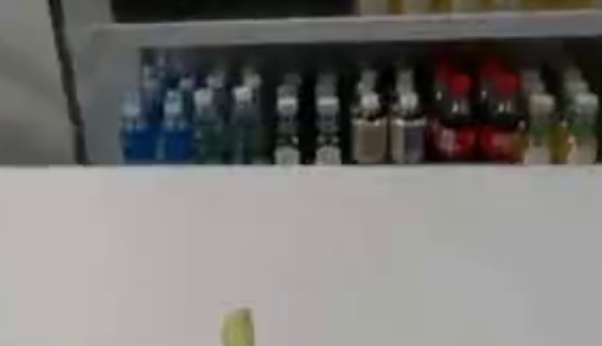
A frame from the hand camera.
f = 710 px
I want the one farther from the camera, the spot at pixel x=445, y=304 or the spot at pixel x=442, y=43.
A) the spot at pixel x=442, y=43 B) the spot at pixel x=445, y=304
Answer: A)
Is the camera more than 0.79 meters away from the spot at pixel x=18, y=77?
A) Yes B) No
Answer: A)
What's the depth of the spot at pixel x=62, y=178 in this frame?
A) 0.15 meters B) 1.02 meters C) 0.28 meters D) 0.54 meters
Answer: D)
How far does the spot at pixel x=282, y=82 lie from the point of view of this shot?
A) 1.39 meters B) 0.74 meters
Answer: A)
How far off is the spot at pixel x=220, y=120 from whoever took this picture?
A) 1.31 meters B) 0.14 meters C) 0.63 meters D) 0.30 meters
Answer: A)
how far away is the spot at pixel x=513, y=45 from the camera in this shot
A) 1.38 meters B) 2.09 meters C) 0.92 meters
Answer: A)
